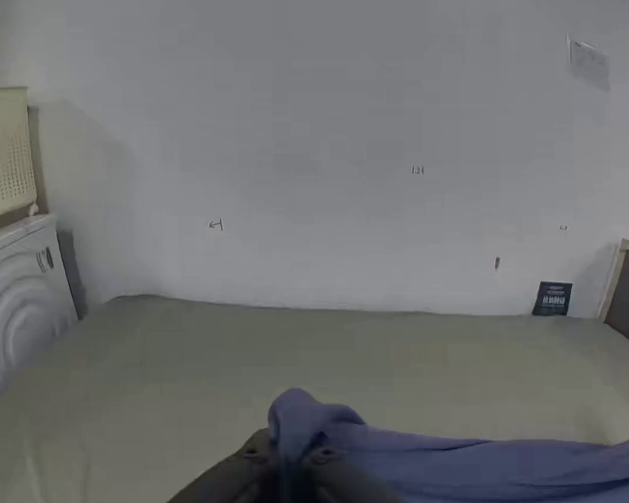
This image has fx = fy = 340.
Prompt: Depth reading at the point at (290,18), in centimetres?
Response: ~87.1cm.

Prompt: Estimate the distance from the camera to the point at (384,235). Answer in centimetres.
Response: ~106.2cm.

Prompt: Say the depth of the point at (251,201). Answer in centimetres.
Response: ~104.9cm.

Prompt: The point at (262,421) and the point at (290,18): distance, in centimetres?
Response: ~109.0cm.

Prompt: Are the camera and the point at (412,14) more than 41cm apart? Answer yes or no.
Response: Yes.

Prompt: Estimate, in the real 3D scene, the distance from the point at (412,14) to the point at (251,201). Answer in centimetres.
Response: ~79.4cm.

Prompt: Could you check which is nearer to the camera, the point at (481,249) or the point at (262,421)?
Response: The point at (262,421).

